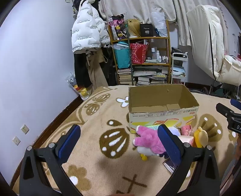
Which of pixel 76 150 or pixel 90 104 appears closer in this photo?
pixel 76 150

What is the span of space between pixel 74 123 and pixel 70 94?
3.024 ft

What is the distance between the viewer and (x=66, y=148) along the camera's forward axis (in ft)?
0.217

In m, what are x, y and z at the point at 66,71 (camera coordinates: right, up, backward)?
(-0.712, 0.353, -1.069)

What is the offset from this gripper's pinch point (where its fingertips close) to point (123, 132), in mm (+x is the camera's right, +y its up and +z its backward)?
(15, -91, -196)

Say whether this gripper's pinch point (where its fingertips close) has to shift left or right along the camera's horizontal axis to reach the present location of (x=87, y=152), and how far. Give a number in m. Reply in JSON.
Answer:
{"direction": "left", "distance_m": 0.110}

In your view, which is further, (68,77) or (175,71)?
(68,77)

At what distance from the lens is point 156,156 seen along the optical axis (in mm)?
232

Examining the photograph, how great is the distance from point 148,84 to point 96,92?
770 mm

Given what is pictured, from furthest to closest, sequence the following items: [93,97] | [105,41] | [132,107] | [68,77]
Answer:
[68,77]
[105,41]
[93,97]
[132,107]

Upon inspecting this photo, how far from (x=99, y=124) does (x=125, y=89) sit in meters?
0.300

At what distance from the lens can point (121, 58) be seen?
3.351 ft

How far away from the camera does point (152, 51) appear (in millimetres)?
983

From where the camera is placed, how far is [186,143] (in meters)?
0.060

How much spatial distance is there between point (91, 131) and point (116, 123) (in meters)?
0.102

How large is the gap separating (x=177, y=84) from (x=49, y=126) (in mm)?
1322

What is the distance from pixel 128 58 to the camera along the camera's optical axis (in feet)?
3.315

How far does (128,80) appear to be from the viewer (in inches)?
46.59

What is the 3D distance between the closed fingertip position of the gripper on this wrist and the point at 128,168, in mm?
195

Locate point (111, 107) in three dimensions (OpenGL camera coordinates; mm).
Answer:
(-36, -44, -446)

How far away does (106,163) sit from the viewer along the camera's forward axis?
23.7 cm

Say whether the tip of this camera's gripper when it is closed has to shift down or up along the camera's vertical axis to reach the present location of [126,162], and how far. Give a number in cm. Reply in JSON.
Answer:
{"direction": "down", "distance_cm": 16.1}

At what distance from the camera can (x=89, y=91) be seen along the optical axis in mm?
1213

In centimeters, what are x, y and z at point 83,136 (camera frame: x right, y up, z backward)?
(-14.5, -15.1, -33.1)

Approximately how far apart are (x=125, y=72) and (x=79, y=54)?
61.6cm

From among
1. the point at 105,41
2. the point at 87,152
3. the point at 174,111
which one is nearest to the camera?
the point at 174,111

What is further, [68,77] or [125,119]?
[68,77]
